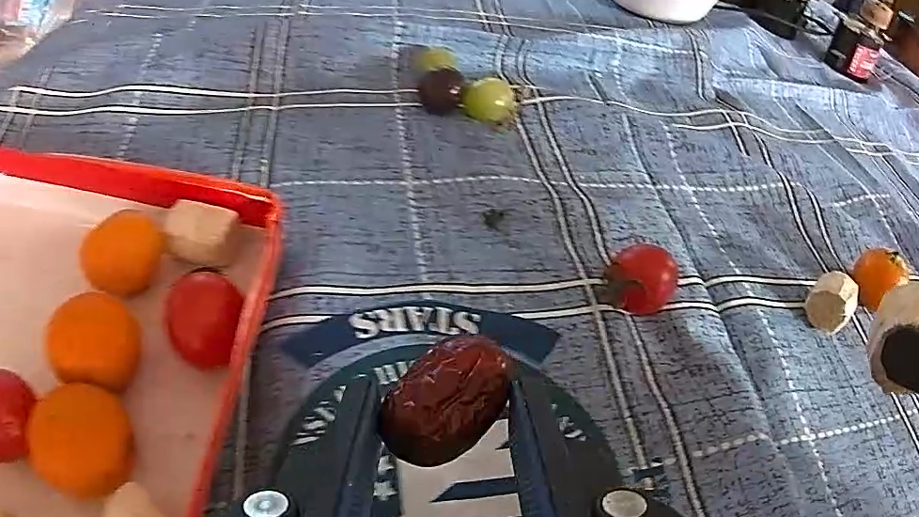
Query: Which border of the image, right or left, is nearer to the orange at [77, 428]?
Result: Left.
Query: Looking from the camera, where would a wedge on the dark brown date stop it from drifting sideways into the orange at [77, 428], right or left?
Result: Left.
Query: If the wrist turned the camera away from the red tomato at [202, 305], would it be turning left or right?
Result: Right.
Query: If the red tomato at [202, 305] is the target, which direction of camera turn would worsen the aim, left or right?
Result: Right.
Query: If a grayscale depth render shows close things white and distant things black, which would be whiter, the dark brown date or the red tomato at [202, 305]?
Result: The dark brown date.
Query: Suppose the dark brown date and the red tomato at [202, 305] were shifted, keeping their distances from the camera, so it looked straight through both. Which would be in front, the red tomato at [202, 305] or the dark brown date?
Result: The dark brown date.
